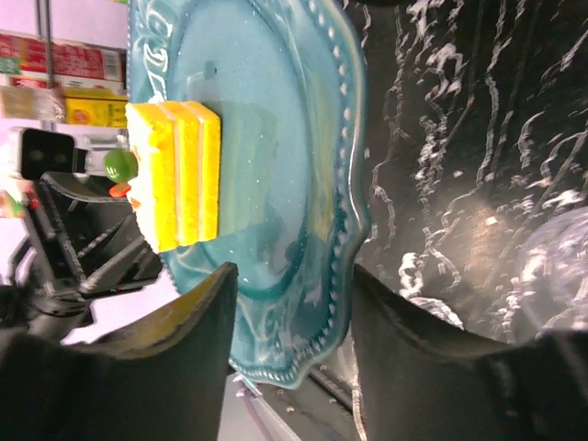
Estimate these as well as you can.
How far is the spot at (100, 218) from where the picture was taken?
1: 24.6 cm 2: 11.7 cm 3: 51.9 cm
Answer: 1: 24.6 cm
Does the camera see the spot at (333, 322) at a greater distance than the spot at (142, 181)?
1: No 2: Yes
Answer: 1: No
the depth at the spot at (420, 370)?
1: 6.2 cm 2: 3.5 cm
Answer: 1: 6.2 cm
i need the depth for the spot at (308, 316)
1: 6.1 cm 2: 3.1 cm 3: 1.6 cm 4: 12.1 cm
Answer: 4: 12.1 cm
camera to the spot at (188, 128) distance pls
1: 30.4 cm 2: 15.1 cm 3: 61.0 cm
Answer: 2: 15.1 cm
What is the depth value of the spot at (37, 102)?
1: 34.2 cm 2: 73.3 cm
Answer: 1: 34.2 cm
